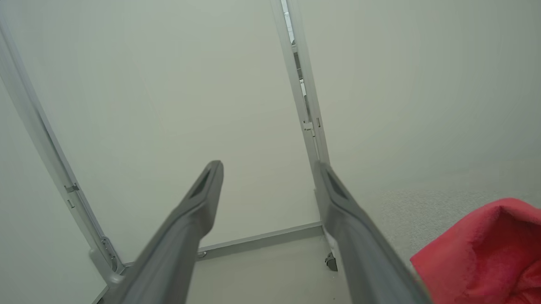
Depth-wise, of the surface at x=300, y=262 and the surface at x=348, y=20, the nearer is the surface at x=348, y=20.
The camera sees the surface at x=275, y=283 at a depth of 80 cm.
The range from the camera to the surface at x=160, y=139 is 86 cm.
Straight-line distance, the surface at x=275, y=283 to the surface at x=348, y=20: 92 cm.
From the viewpoint of this photo, the surface at x=377, y=104 is 81 cm away.
The surface at x=117, y=107 lies at roughly 83 cm from the camera.
The estimated depth of the surface at x=116, y=188 from the camera is 92 cm.
